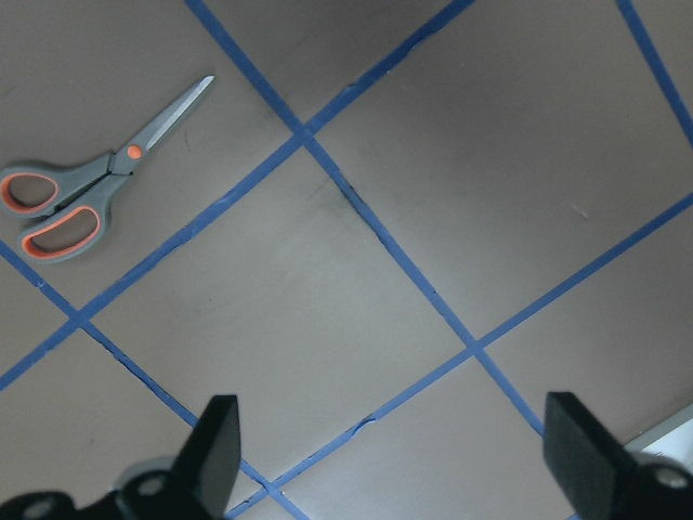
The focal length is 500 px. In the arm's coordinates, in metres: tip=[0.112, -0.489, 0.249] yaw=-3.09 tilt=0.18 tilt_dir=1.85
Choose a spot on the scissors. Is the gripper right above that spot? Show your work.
Scissors: at (78, 194)
Where the gripper would land: (352, 246)
Error right in the picture ~ -0.197 m
Error up in the picture ~ 0.047 m
Picture right, in the arm's axes = (cos(yaw), sin(yaw)) = (cos(-3.09), sin(-3.09)) = (-0.999, -0.052)
Picture up, in the arm's axes = (-sin(yaw), cos(yaw)) = (0.052, -0.999)
Move = error right * picture right + error up * picture up = -0.197 * (-0.999, -0.052) + 0.047 * (0.052, -0.999) = (0.199, -0.037) m
New position = tip + move = (0.112, -0.489) + (0.199, -0.037) = (0.311, -0.526) m
Length of the move = sqrt(0.199**2 + (-0.037)**2) = 0.202 m
Lined up (within 0.02 m)? 0.202 >= 0.02, so no
